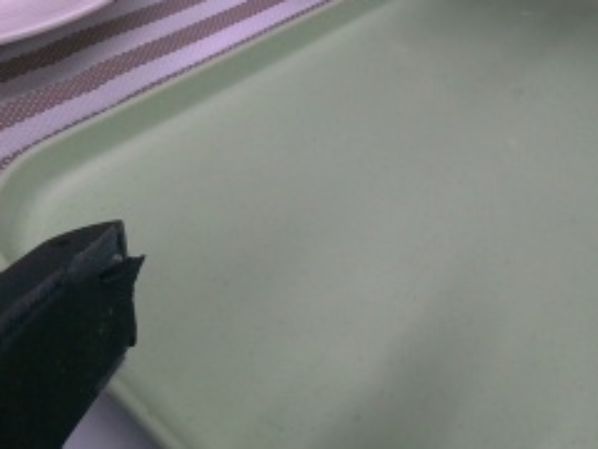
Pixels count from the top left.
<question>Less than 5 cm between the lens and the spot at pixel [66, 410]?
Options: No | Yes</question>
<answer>No</answer>
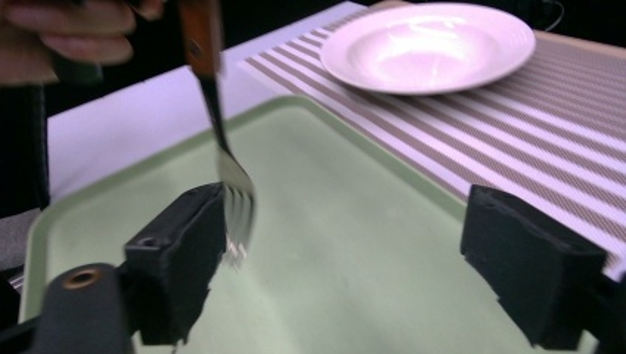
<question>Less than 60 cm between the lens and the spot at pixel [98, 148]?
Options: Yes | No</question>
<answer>Yes</answer>
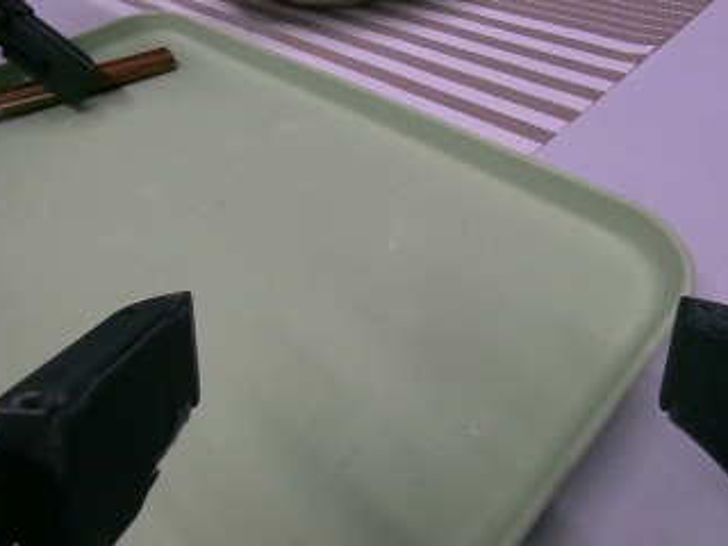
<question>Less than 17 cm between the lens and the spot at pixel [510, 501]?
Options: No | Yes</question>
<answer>Yes</answer>
